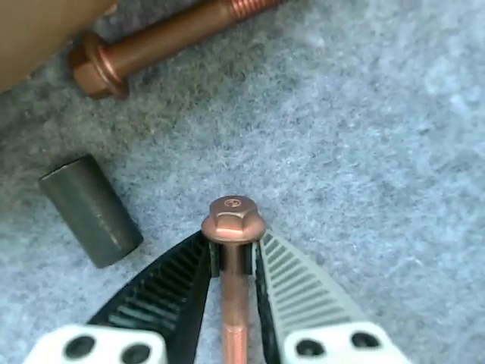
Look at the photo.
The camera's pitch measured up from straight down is 17 deg.
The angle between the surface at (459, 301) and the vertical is 90 deg.
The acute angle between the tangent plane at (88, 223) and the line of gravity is 88 deg.
